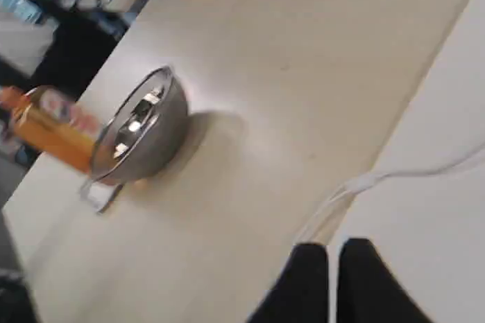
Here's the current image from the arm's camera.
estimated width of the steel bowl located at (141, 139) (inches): 8.0
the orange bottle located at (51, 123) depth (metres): 1.144
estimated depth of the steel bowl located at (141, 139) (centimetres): 101.4
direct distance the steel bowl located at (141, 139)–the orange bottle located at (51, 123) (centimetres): 23.9
